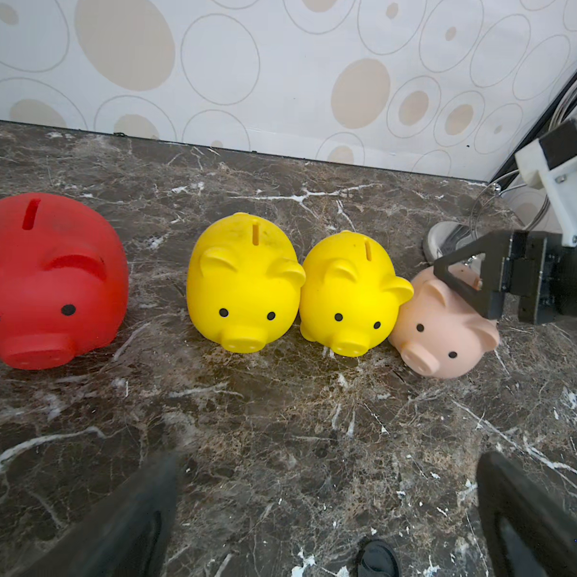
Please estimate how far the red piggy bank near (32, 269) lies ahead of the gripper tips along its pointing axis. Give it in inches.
4.6 inches
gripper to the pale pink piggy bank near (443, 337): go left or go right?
right
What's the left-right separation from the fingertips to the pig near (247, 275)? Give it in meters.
left: 0.059 meters
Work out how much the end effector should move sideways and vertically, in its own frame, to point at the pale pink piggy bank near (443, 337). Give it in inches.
right: 4.5 inches, then down: 3.7 inches
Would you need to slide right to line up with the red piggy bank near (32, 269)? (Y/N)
N
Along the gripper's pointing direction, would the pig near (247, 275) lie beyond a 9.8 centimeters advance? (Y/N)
Y
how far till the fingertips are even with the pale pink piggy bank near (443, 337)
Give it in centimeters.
19.7 centimeters
